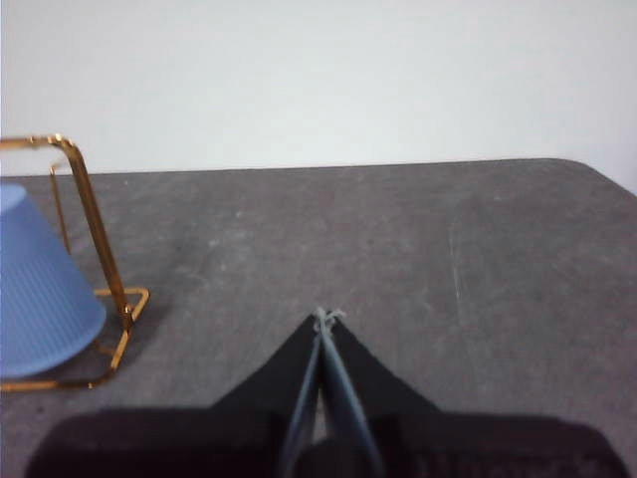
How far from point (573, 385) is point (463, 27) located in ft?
1.808

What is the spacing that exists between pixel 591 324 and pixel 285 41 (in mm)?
557

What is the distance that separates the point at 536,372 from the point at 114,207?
0.559 meters

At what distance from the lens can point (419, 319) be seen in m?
0.394

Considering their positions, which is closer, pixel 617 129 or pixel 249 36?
pixel 249 36

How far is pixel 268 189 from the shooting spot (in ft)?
2.229

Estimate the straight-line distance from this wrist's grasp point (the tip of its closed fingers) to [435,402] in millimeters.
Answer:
213

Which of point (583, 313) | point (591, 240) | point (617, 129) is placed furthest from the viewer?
point (617, 129)

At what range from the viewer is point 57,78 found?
70.1cm

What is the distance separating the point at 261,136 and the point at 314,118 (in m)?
0.094

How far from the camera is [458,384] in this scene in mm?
327

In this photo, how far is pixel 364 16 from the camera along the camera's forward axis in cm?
66.7

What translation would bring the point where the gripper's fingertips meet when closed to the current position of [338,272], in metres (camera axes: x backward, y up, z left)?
(-0.332, -0.010, -0.013)

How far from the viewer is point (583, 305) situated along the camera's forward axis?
0.405 meters

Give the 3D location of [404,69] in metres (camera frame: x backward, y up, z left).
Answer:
(-0.705, 0.264, -0.122)

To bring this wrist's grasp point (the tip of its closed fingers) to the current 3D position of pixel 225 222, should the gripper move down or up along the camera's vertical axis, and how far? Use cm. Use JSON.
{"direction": "up", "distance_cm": 4.5}

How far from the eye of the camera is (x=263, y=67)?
0.699 meters

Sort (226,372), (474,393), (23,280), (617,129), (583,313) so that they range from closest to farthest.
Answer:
(23,280), (474,393), (226,372), (583,313), (617,129)

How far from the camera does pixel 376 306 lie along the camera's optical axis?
41.2 centimetres

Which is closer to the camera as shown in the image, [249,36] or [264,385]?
[264,385]

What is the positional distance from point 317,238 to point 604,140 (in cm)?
56.3

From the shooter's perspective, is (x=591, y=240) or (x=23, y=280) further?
(x=591, y=240)

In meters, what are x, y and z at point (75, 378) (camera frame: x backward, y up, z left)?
(-0.341, -0.107, 0.190)

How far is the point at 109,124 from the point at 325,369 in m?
0.753

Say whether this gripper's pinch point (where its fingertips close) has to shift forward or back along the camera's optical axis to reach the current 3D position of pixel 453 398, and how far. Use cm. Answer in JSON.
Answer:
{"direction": "forward", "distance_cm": 18.2}

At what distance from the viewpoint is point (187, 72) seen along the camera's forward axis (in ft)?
2.299

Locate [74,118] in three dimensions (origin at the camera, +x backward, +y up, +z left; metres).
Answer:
(-0.733, 0.194, 0.410)
